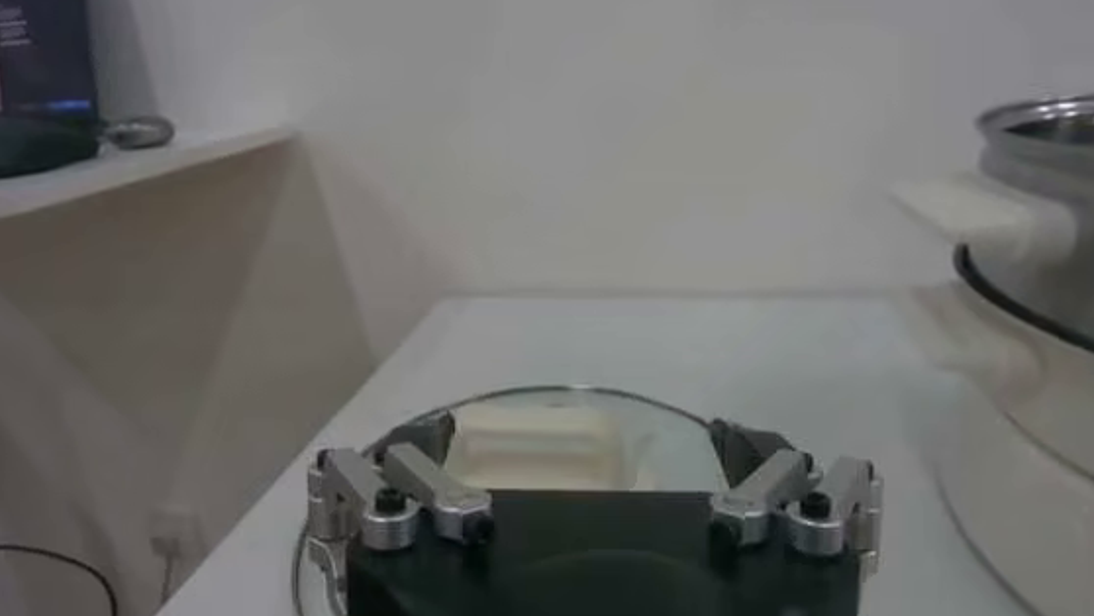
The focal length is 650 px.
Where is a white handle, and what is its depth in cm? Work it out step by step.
Location: (991, 216)
Edge pixels: (900, 186), (1073, 244)
Apparent size = √((1073 - 900)² + (244 - 186)²) = 182 px
Real size ≈ 7.5 cm
Distance from the camera = focal length · real size / apparent size = 650 · 7.5 / 182 = 26.8 cm
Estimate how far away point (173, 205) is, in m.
0.765
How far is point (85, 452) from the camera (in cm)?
93.3
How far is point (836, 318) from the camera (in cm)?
60.8
